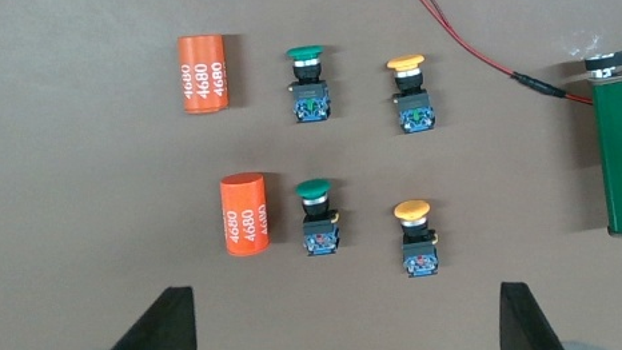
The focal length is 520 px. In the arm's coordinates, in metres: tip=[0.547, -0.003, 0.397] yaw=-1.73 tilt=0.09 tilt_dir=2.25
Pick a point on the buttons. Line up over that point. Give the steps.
Buttons: pixel (306, 84)
Where the gripper would land: (396, 103)
Error right in the picture: about -0.094 m
Error up in the picture: about 0.019 m
Picture right, in the arm's axes = (cos(yaw), sin(yaw)) = (cos(-1.73), sin(-1.73)) = (-0.159, -0.987)
Picture up, in the arm's axes = (-sin(yaw), cos(yaw)) = (0.987, -0.159)
Move = error right * picture right + error up * picture up = -0.094 * (-0.159, -0.987) + 0.019 * (0.987, -0.159) = (0.034, 0.090) m
Goal = tip + move = (0.547, -0.003) + (0.034, 0.090) = (0.581, 0.087) m
Distance to move = sqrt(0.034^2 + 0.090^2) = 0.096 m
Lined up already (within 0.02 m)? 0.096 >= 0.02, so no
